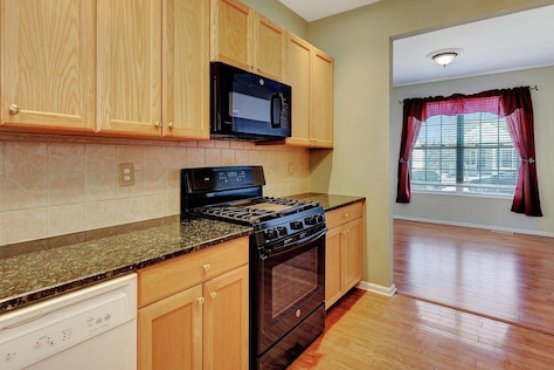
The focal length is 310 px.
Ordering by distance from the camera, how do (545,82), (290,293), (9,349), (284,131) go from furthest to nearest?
(545,82)
(284,131)
(290,293)
(9,349)

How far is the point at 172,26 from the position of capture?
1.58m

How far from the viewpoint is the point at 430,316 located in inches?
101

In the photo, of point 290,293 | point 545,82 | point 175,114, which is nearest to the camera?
point 175,114

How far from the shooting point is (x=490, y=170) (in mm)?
5407

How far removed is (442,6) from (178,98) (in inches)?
91.7

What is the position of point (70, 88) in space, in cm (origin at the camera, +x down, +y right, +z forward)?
(-40, -84, 124)

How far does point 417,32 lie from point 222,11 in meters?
1.79

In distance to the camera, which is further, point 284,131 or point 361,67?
point 361,67

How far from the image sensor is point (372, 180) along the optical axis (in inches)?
116

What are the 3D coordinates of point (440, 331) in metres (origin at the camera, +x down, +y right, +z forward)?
(1.07, 1.21, 2.35)

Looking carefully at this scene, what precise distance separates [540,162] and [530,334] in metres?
3.82

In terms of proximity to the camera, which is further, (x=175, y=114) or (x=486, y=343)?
(x=486, y=343)

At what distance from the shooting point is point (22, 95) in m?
1.12

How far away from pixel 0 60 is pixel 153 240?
87cm

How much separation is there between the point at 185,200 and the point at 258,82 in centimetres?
93

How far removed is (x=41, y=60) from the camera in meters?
1.16

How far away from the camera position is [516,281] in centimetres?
327

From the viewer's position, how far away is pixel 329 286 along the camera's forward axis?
2.49m

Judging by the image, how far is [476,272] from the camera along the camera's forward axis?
11.6 feet

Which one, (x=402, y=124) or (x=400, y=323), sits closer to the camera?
(x=400, y=323)

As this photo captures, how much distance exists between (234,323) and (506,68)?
5.76m

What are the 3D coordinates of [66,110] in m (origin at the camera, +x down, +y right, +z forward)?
(-0.30, -0.85, 1.24)
